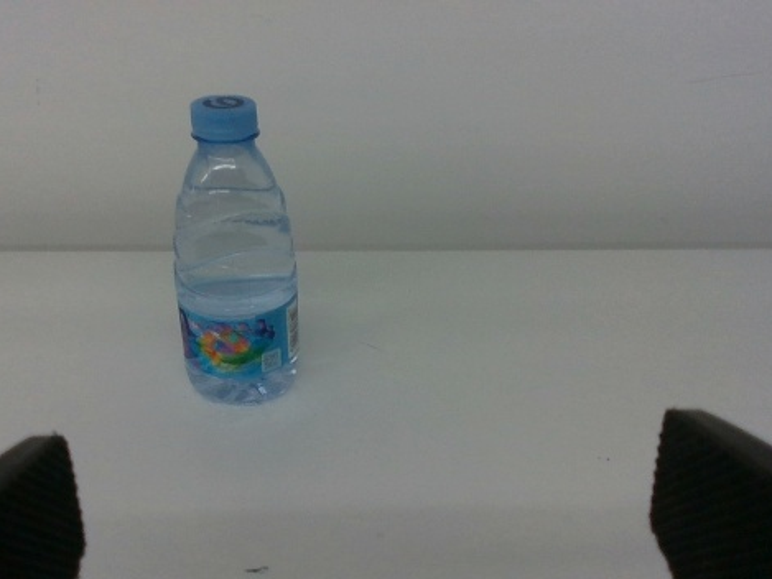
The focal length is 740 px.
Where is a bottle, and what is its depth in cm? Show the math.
Location: (232, 239)
Endpoints: (227, 95), (241, 404)
Size in the image = sqrt((241 - 227)**2 + (404 - 95)**2) = 309 px
Real size ~ 16.0 cm
Depth = focal length * real size / size in the image = 740 * 16.0 / 309 = 38.3 cm
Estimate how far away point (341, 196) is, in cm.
62.5
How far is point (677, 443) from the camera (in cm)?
11.6
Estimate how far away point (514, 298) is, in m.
0.54
